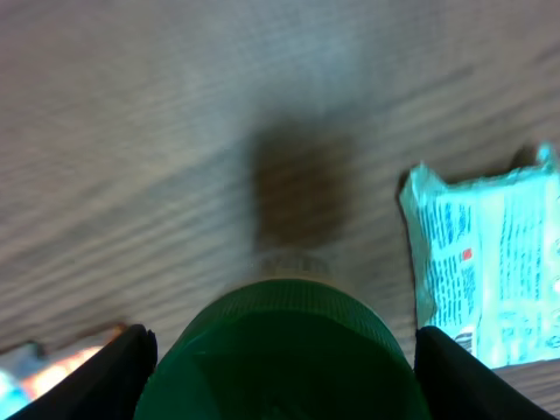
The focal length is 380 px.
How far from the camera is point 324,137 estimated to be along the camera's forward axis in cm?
19.4

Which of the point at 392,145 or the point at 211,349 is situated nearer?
the point at 211,349

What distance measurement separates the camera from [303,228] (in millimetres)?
205

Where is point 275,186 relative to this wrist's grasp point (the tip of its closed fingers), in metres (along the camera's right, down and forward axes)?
(-0.006, -0.047, 0.106)

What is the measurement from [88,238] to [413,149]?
18.3cm

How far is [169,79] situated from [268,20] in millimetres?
57

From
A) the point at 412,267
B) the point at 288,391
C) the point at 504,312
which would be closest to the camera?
the point at 288,391

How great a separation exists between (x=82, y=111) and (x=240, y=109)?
0.083 metres

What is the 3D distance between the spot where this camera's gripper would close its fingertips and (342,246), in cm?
11.6

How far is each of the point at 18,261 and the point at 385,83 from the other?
0.736 ft

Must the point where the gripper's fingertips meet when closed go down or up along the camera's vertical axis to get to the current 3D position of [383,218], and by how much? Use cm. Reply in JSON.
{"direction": "up", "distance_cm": 3.0}

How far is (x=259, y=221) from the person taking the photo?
206mm

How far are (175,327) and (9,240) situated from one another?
0.343 ft

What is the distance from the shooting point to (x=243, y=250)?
0.689ft

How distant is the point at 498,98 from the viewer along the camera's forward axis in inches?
7.23

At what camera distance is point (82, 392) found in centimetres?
6.4

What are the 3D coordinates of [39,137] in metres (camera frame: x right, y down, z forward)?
(-0.127, -0.038, 0.203)

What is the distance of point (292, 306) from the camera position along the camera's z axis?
74 mm

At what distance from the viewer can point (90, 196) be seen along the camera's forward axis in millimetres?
209

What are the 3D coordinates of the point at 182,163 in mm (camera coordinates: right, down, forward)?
(-51, -24, 202)

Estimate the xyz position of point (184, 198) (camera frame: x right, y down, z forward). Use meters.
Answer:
(-0.051, -0.006, 0.206)

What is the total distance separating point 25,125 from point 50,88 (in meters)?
0.025

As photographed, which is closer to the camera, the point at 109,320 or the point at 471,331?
the point at 471,331

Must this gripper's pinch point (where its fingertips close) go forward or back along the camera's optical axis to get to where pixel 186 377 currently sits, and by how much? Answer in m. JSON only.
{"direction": "back", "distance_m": 0.023}

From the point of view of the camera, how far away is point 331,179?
0.198m

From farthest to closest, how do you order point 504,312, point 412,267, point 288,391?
point 412,267
point 504,312
point 288,391

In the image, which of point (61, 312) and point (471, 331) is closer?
point (471, 331)
